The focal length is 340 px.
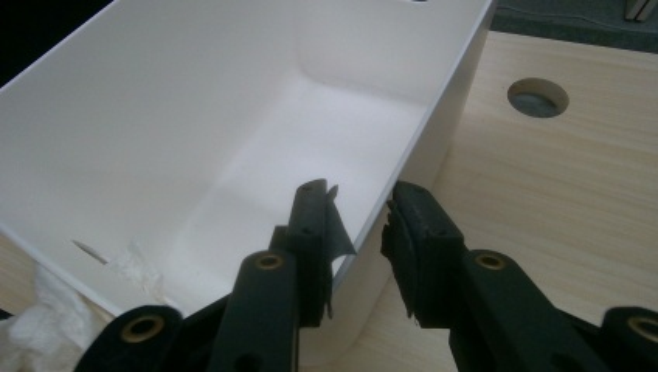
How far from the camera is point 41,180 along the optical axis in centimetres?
19.3

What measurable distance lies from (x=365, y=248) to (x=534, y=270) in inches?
7.28

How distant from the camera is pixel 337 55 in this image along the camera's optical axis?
30.9 centimetres

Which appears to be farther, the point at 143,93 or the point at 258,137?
the point at 258,137

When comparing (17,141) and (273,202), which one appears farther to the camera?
(273,202)

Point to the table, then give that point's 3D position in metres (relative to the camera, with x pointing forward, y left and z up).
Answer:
(559, 202), at (0.246, -0.170, -0.012)

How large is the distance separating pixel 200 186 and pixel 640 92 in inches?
14.94

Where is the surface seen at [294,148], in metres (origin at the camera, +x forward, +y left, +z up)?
(0.294, 0.030, 0.033)

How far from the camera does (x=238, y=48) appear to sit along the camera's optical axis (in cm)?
27.8

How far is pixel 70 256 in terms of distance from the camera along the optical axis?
0.17 metres

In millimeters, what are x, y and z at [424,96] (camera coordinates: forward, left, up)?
(297, -85, 78)

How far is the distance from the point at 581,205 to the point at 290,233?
25.5 centimetres

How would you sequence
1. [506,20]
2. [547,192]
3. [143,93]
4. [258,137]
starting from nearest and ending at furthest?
[143,93] → [547,192] → [258,137] → [506,20]

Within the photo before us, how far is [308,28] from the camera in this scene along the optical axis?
30.5cm

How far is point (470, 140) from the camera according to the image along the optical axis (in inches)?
11.14

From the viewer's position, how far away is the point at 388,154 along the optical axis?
28.1 centimetres

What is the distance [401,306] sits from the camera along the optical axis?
222mm

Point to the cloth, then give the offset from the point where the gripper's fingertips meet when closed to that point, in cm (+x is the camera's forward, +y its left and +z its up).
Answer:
(47, 318), offset (12.6, 20.9, -8.8)

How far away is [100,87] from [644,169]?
0.38m
